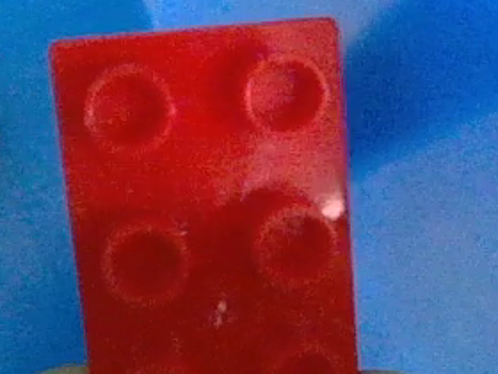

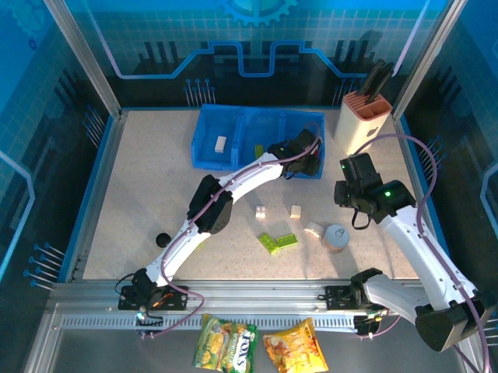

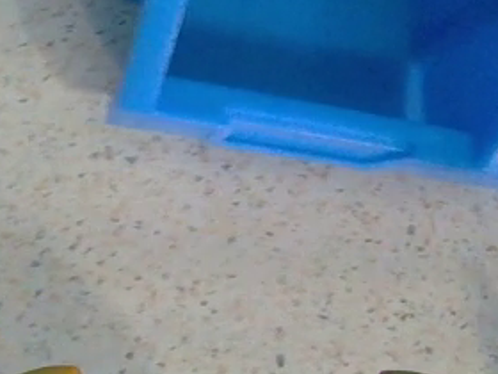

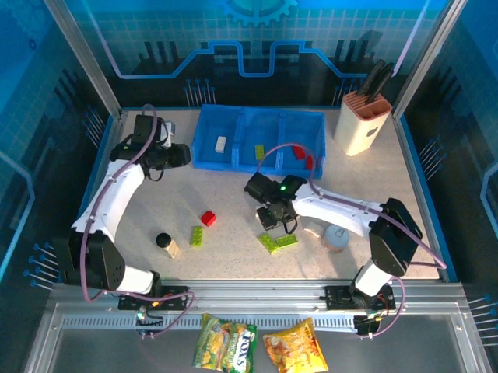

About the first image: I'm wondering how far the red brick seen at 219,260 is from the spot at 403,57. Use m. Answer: It comes to 0.031 metres.
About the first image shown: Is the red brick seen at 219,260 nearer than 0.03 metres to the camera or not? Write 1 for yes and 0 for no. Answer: 0
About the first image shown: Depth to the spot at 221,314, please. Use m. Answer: Looks like 0.080 metres.
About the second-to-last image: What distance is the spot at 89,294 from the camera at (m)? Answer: Depth: 0.276 metres.
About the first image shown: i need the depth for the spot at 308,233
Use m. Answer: It's 0.080 metres away.
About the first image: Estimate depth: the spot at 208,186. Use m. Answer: The spot at 208,186 sits about 0.078 metres away.
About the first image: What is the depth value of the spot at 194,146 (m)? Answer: Estimated at 0.077 metres.
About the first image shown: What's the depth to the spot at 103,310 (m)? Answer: I'd say 0.078 metres.
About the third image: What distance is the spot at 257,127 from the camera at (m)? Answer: Close to 0.248 metres.
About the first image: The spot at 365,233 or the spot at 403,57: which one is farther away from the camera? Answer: The spot at 365,233, I'd say.
